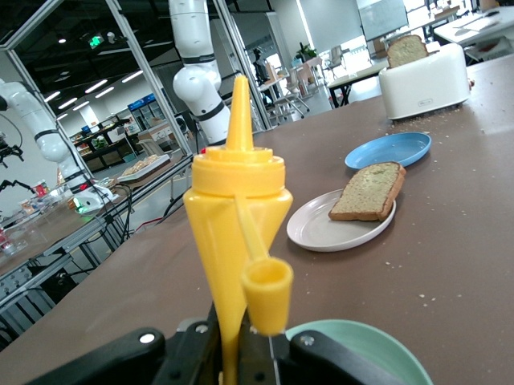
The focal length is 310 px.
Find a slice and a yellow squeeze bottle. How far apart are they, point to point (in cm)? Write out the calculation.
Slice: pixel (366, 200), depth ≈ 54.7 cm
Yellow squeeze bottle: pixel (238, 200), depth ≈ 11.0 cm
Offset across the image ≈ 19.7 cm
Depth offset = 54.7 - 11.0 = 43.7 cm
Straight-line distance = √(offset across the image² + depth offset²) = √(19.7² + 43.7²) = 47.9 cm
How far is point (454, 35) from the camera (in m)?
2.213
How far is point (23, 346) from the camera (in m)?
0.622
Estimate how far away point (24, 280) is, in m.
1.268
